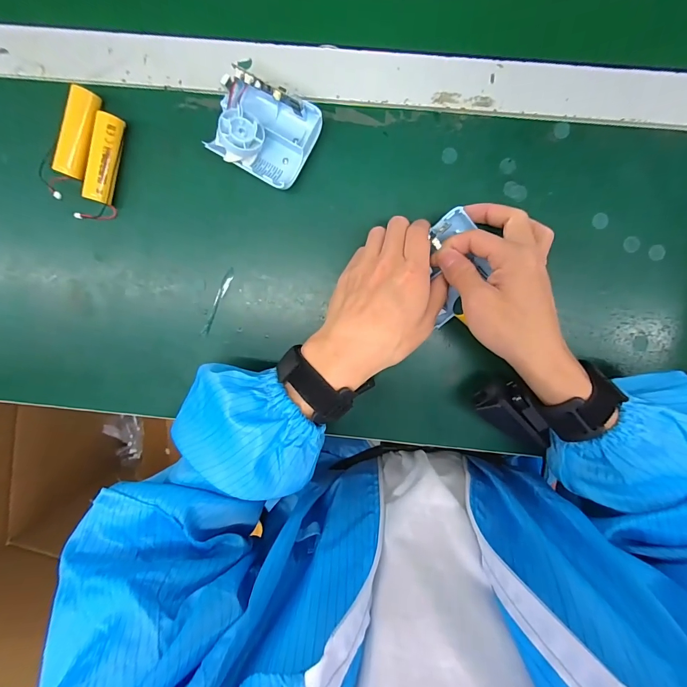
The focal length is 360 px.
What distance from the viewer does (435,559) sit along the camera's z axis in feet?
0.736

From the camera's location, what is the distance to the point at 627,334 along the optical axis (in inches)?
12.58

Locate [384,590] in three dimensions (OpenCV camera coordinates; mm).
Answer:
(23, 140, 203)

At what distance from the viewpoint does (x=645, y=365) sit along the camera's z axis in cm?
32.3

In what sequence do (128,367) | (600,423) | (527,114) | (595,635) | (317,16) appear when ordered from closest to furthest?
(595,635), (600,423), (527,114), (128,367), (317,16)

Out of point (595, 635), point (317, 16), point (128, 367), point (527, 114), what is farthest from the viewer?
point (317, 16)

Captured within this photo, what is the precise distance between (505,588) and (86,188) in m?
0.420

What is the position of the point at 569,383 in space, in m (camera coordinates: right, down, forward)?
(0.154, 0.027, 0.244)

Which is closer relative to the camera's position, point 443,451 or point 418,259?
point 418,259

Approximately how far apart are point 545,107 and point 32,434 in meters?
0.996

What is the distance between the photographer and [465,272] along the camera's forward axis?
0.270 metres

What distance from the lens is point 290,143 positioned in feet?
1.004

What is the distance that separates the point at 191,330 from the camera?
33.9cm

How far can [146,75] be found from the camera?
311 mm

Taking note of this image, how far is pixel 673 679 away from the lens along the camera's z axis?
0.523 ft

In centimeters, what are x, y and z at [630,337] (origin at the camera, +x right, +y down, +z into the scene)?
(25.6, -0.5, 31.9)

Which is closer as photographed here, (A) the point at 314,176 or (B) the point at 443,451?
(A) the point at 314,176

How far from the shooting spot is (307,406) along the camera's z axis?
0.258m

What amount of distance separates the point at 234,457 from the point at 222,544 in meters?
0.073

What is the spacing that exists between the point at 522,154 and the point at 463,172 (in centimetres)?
5.2

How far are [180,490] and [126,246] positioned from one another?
0.226 metres

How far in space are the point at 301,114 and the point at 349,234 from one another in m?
0.103

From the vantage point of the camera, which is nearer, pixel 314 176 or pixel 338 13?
pixel 314 176
